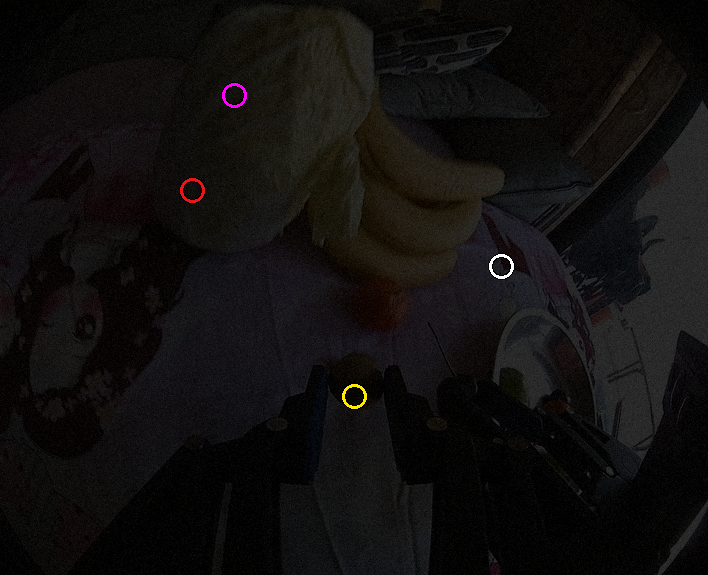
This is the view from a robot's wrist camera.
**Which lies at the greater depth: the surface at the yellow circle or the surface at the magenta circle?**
surface at the yellow circle

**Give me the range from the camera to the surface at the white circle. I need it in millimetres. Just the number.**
325

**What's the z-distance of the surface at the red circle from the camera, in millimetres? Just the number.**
113

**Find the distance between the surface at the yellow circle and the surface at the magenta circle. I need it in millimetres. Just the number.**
138

